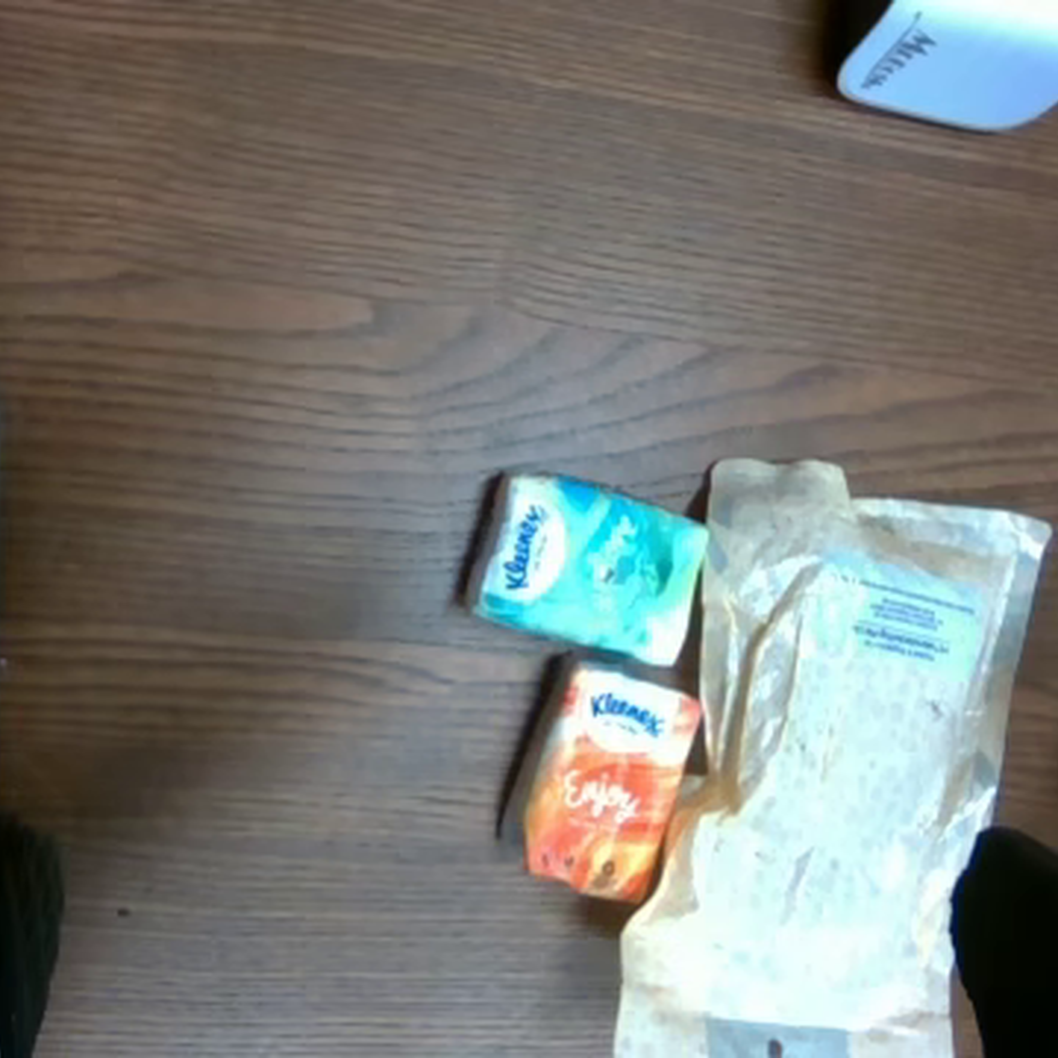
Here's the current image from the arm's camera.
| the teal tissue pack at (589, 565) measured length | 7.8 centimeters |
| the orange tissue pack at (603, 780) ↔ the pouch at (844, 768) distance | 8.7 centimeters |
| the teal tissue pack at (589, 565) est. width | 5.6 centimeters |
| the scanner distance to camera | 33.5 centimeters |
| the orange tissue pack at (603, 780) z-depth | 33.2 centimeters |
